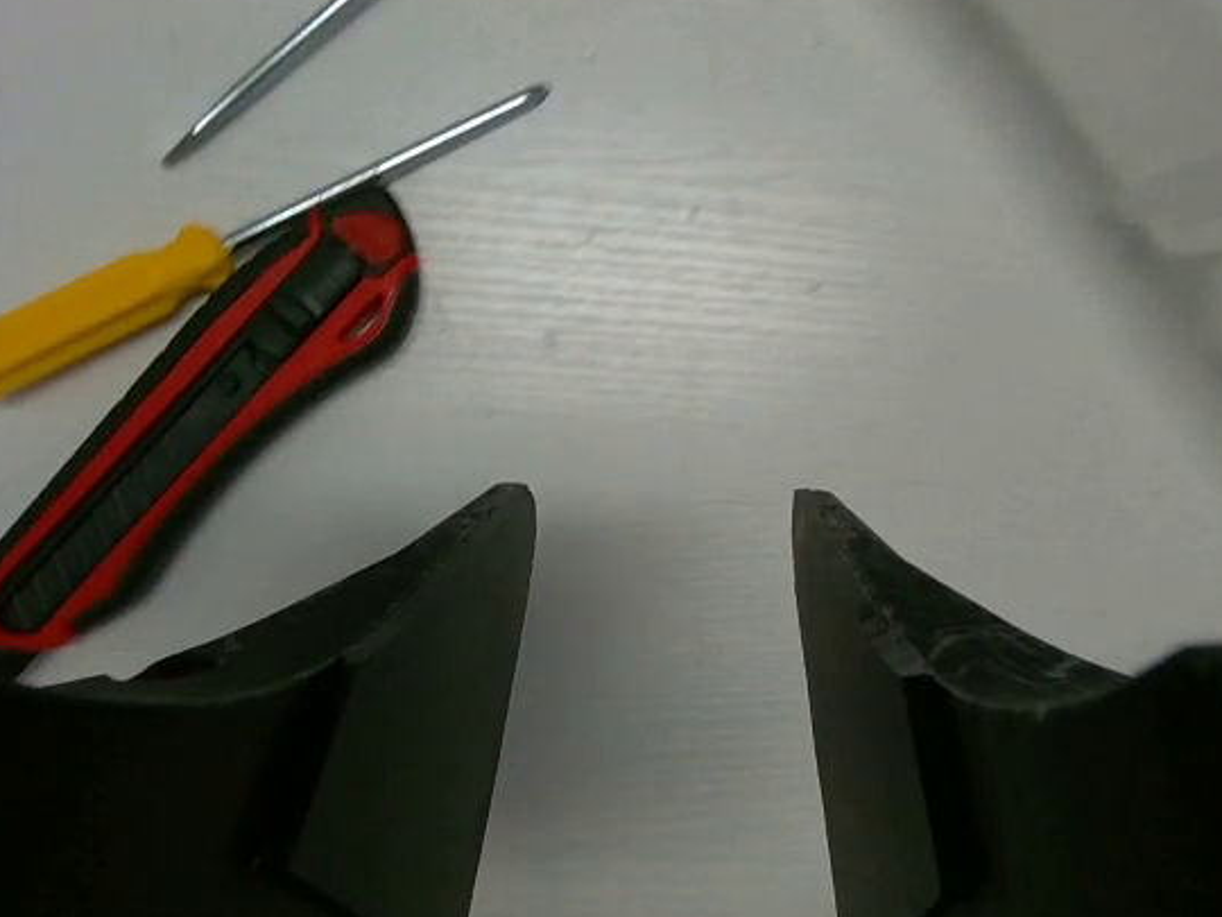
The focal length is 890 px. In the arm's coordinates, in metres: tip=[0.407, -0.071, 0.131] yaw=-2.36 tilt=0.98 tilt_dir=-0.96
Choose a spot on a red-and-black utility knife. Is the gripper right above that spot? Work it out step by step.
Red-and-black utility knife: pixel (198, 422)
Going straight down, the gripper lands at: (587, 494)
Error right in the picture ≈ -0.098 m
Error up in the picture ≈ 0.019 m
Picture right, in the arm's axes = (cos(yaw), sin(yaw)) = (cos(-2.36), sin(-2.36)) = (-0.710, -0.704)
Picture up, in the arm's axes = (-sin(yaw), cos(yaw)) = (0.704, -0.710)
Move = error right · picture right + error up · picture up = -0.098 · (-0.710, -0.704) + 0.019 · (0.704, -0.710) = (0.083, 0.056) m
New position = tip + move = (0.407, -0.071) + (0.083, 0.056) = (0.490, -0.015) m
Distance to move = √(0.083² + 0.056²) = 0.100 m
Lined up (within 0.02 m)? 0.100 ≥ 0.02, so no
